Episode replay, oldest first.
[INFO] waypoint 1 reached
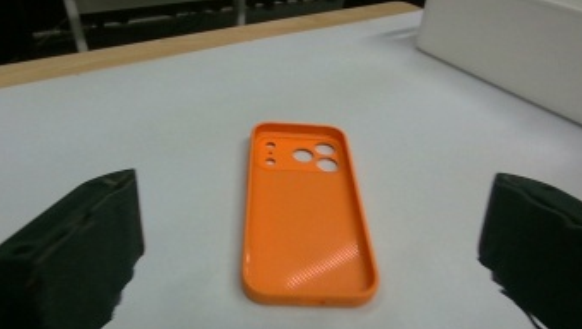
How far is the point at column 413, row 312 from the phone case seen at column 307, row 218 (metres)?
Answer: Approx. 0.083 meters.
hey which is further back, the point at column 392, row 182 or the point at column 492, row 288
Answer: The point at column 392, row 182.
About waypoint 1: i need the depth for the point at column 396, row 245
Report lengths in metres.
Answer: Approx. 0.235 meters.
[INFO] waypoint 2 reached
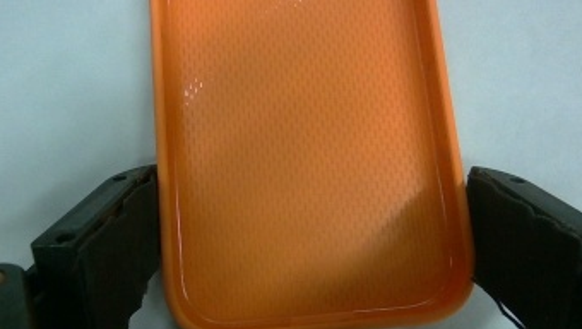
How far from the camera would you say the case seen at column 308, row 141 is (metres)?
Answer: Approx. 0.092 meters.
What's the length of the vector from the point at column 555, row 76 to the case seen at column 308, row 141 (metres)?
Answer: Approx. 0.077 meters.
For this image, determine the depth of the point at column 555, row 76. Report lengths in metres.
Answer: Approx. 0.111 meters.
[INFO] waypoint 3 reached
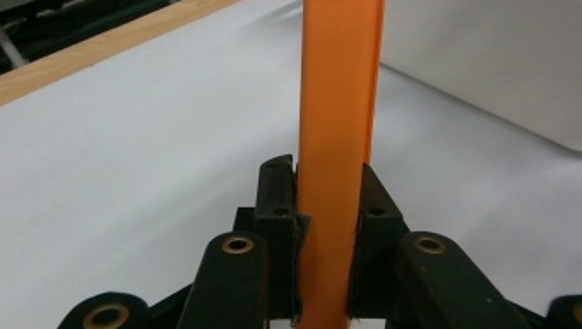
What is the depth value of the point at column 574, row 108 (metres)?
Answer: Approx. 0.236 meters.
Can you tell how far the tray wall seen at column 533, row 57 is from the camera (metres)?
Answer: Approx. 0.235 meters.
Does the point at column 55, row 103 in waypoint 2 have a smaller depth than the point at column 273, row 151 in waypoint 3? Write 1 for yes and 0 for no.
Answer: 1
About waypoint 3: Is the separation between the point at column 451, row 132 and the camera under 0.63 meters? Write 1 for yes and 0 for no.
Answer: 1
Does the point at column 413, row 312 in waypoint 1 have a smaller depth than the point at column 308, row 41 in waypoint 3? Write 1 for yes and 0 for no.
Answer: 0
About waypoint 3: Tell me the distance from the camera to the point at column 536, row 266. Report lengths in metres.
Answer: Approx. 0.202 meters.
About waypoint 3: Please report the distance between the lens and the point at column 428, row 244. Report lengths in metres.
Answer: Approx. 0.076 meters.
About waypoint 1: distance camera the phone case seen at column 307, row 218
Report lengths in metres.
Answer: Approx. 0.244 meters.
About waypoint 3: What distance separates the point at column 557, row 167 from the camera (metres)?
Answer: Approx. 0.248 meters.
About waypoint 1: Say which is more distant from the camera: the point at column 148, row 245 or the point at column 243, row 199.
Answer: The point at column 243, row 199.
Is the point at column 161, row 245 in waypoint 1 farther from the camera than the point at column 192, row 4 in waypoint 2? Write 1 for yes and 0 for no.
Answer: 1
